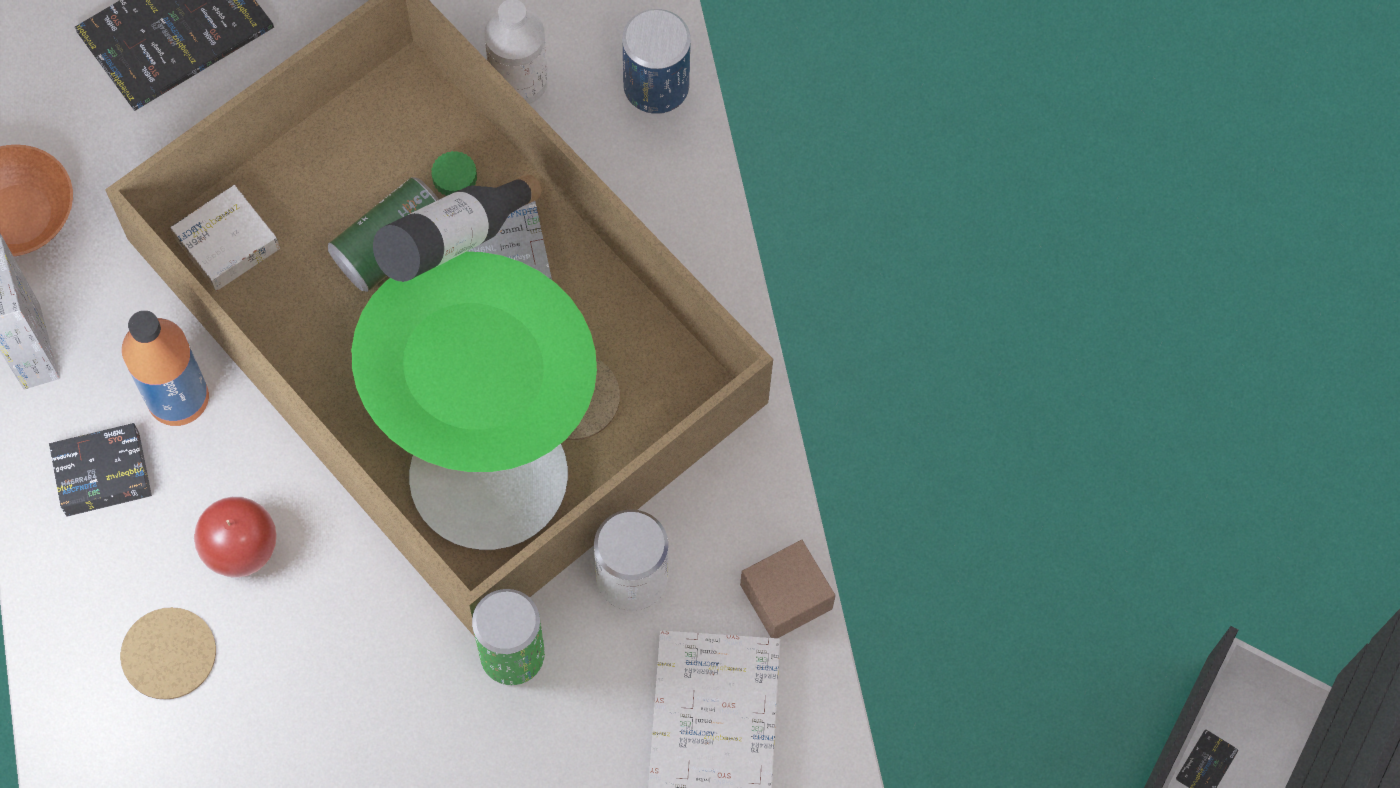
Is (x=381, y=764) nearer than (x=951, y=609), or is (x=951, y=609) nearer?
(x=381, y=764)

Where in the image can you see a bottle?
[164, 369]

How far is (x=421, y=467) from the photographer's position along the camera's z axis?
257.3cm

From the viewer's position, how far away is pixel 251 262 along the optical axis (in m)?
2.66

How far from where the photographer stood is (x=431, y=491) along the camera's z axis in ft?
8.42

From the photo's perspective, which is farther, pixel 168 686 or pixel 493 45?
pixel 493 45

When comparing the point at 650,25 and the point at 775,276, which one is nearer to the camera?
the point at 650,25

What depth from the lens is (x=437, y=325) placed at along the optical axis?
254.7cm

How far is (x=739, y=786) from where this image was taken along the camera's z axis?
8.050ft

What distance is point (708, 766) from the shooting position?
246.1 cm

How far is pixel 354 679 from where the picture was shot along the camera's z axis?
250.5 centimetres

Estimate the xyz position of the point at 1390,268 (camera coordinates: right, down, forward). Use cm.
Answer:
(104.6, -19.0, 373.7)

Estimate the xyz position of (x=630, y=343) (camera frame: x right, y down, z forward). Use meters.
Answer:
(-0.075, -0.054, 2.647)

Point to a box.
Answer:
(225,237)

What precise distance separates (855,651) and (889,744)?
141 millimetres

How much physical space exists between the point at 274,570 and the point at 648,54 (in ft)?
2.23

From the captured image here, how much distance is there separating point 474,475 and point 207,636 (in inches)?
12.55

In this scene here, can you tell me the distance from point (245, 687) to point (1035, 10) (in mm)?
1937

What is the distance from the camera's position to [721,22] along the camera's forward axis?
12.727 feet
